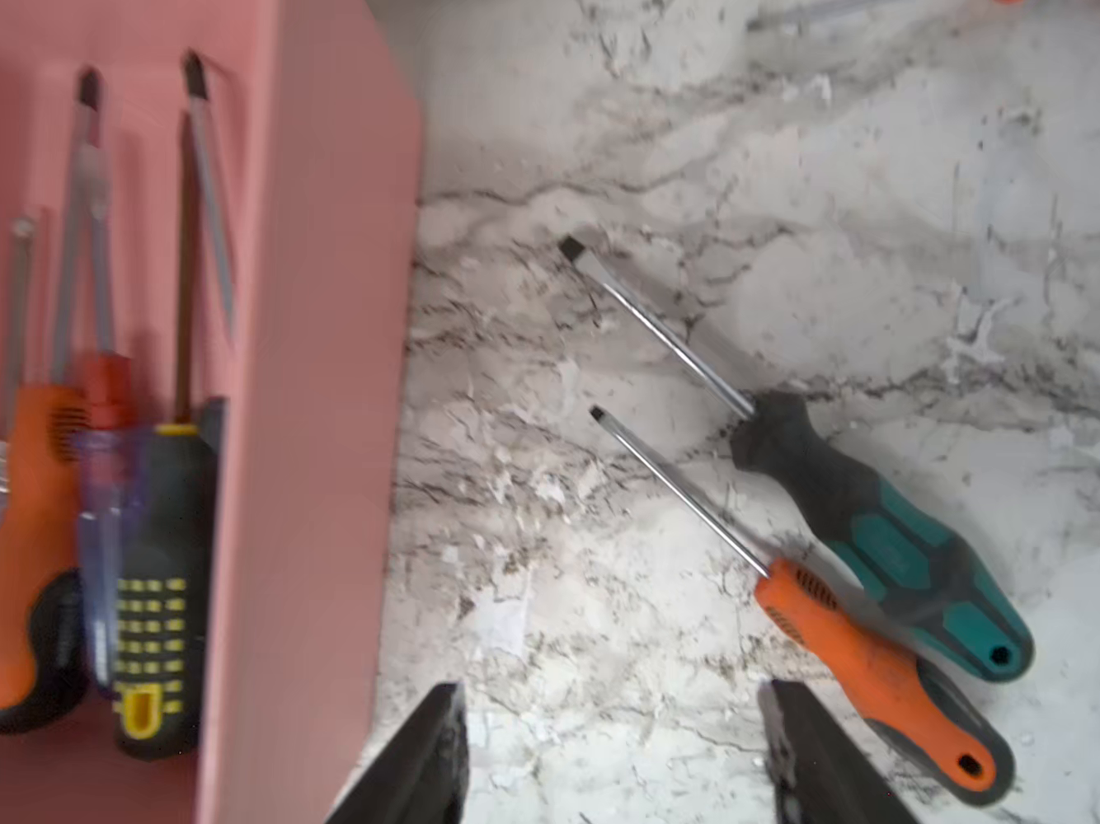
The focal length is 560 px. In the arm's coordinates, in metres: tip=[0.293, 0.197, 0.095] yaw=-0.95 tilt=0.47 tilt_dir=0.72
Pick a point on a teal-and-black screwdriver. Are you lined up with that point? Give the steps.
Teal-and-black screwdriver: at (877, 531)
Going straight down, the gripper lands at: (618, 570)
Gap right in the picture ≈ 0.072 m
Gap up in the picture ≈ 0.018 m
Picture right, in the arm's axes = (cos(yaw), sin(yaw)) = (cos(-0.95), sin(-0.95)) = (0.582, -0.813)
Picture up, in the arm's axes = (-sin(yaw), cos(yaw)) = (0.813, 0.582)
Move = gap right × picture right + gap up × picture up = 0.072 × (0.582, -0.813) + 0.018 × (0.813, 0.582) = (0.057, -0.048) m
Goal = tip + move = (0.293, 0.197) + (0.057, -0.048) = (0.350, 0.149) m
Distance to move = √(0.057² + (-0.048)²) = 0.075 m
Lined up (within 0.02 m)? 0.075 ≥ 0.02, so no
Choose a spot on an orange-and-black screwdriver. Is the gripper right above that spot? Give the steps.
Orange-and-black screwdriver: at (877, 672)
Going straight down, the gripper lands at: (618, 570)
Gap right in the picture ≈ 0.074 m
Gap up in the picture ≈ -0.020 m
Picture right, in the arm's axes = (cos(yaw), sin(yaw)) = (cos(-0.95), sin(-0.95)) = (0.582, -0.813)
Picture up, in the arm's axes = (-sin(yaw), cos(yaw)) = (0.813, 0.582)
Move = gap right × picture right + gap up × picture up = 0.074 × (0.582, -0.813) + (-0.020) × (0.813, 0.582) = (0.027, -0.072) m
Goal = tip + move = (0.293, 0.197) + (0.027, -0.072) = (0.320, 0.125) m
Distance to move = √(0.027² + (-0.072)²) = 0.077 m
Lined up (within 0.02 m)? 0.077 ≥ 0.02, so no
